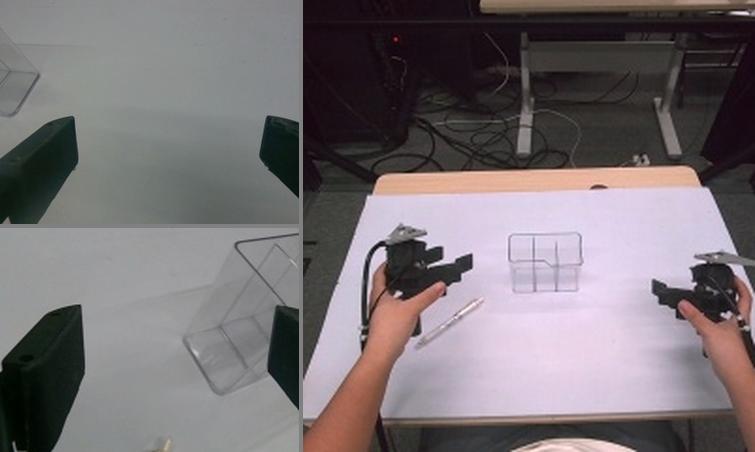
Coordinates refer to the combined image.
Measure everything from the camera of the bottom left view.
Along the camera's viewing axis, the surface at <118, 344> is 9.6 inches out.
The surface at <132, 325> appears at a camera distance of 10.1 inches.
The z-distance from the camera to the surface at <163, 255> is 12.5 inches.
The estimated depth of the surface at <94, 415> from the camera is 8.1 inches.
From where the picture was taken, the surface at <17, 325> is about 9.1 inches away.
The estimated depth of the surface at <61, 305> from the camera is 9.9 inches.
